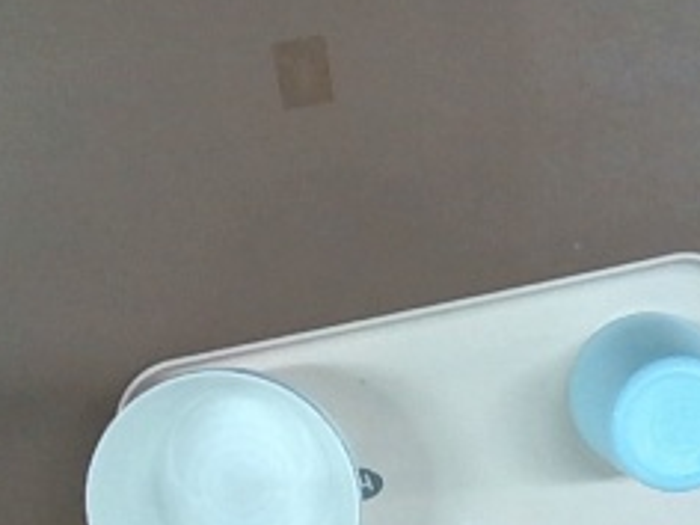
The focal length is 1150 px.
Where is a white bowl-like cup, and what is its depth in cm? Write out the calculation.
Pixel: (220, 479)
Endpoints: (87, 502), (357, 502)
Apparent size = 357 - 87 = 270 px
Actual size ≈ 11.8 cm
Distance = focal length * actual size / apparent size = 1150 * 11.8 / 270 = 50.3 cm
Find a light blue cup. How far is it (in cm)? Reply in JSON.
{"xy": [656, 404], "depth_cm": 46.4}
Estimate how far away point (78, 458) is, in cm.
55.8
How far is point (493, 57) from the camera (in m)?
0.527
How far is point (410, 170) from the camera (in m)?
0.535
